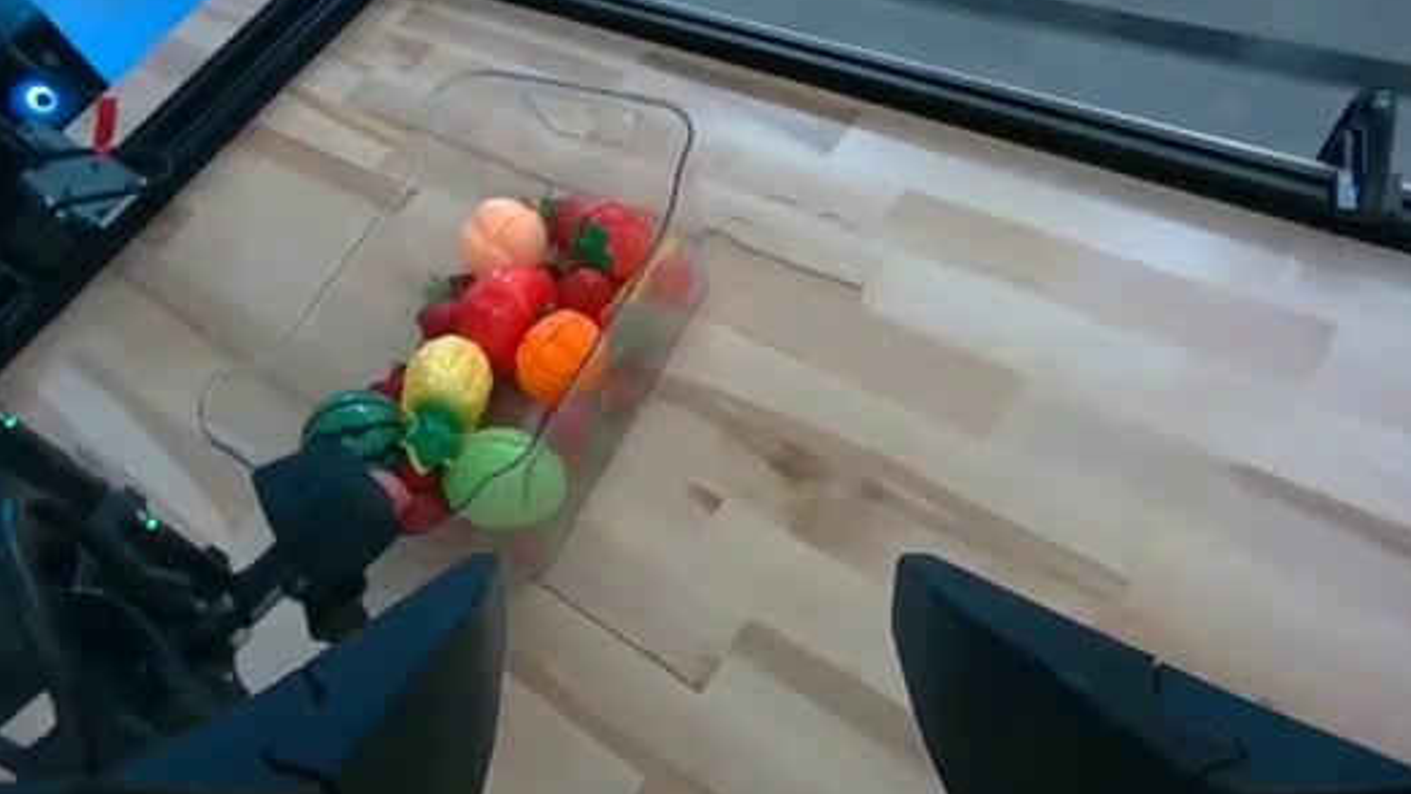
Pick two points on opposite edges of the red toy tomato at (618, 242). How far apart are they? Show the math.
Physical span ≈ 4.5 cm
Edges: (577, 221), (647, 258)
Span in pixels = √((647 - 577)² + (258 - 221)²) = 79 px
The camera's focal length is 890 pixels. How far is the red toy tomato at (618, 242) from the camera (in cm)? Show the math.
Depth = focal length × physical span / span in pixels = 890 × 4.5 / 79 = 50.7 cm
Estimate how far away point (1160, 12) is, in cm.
165.3
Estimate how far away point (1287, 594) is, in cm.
36.5
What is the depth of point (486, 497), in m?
0.439
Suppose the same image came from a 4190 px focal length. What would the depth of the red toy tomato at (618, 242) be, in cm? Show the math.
Depth = focal length × physical span / span in pixels = 4190 × 4.5 / 79 = 238.7 cm
